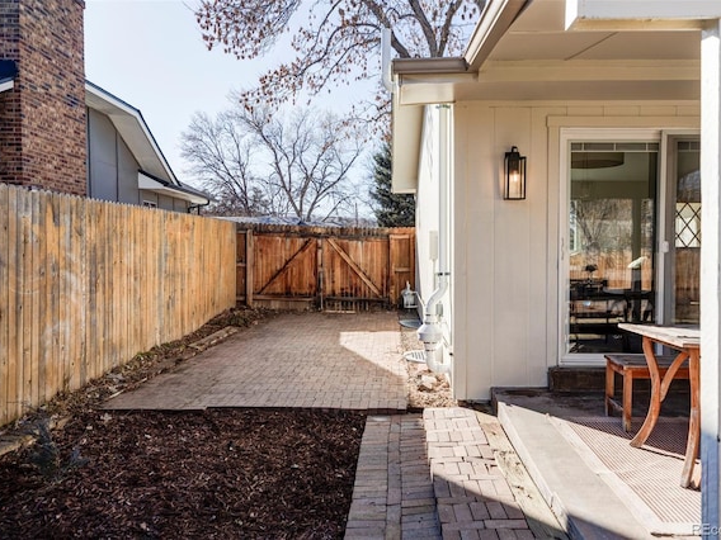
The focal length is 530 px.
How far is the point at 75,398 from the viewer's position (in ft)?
15.6

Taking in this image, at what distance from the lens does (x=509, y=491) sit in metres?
2.82

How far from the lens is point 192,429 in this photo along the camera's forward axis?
13.8ft

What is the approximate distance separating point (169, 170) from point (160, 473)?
11588mm

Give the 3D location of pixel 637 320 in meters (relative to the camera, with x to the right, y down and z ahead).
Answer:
(2.38, 0.43, 4.53)

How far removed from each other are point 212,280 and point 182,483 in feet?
22.3

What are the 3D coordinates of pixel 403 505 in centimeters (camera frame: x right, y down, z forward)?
(23, 129, 290)

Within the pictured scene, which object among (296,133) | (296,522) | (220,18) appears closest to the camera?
(296,522)

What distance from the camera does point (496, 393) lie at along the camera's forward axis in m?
4.33

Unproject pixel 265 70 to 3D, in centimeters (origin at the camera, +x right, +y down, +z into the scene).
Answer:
(-233, -493, 1311)

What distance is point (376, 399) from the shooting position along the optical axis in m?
4.76

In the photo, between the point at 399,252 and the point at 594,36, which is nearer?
the point at 594,36

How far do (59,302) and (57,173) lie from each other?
4.43 meters

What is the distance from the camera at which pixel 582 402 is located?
410cm

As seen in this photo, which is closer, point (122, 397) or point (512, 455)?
point (512, 455)

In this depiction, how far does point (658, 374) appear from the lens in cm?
304

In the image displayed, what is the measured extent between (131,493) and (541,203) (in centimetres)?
362

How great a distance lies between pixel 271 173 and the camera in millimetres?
29327

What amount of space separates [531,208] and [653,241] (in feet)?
3.60

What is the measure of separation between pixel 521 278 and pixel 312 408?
81.7 inches

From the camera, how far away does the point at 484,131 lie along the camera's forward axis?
14.4 ft

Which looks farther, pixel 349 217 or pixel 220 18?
pixel 349 217

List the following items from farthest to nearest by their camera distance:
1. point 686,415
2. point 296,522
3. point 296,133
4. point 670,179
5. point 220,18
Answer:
point 296,133 > point 220,18 > point 670,179 > point 686,415 > point 296,522
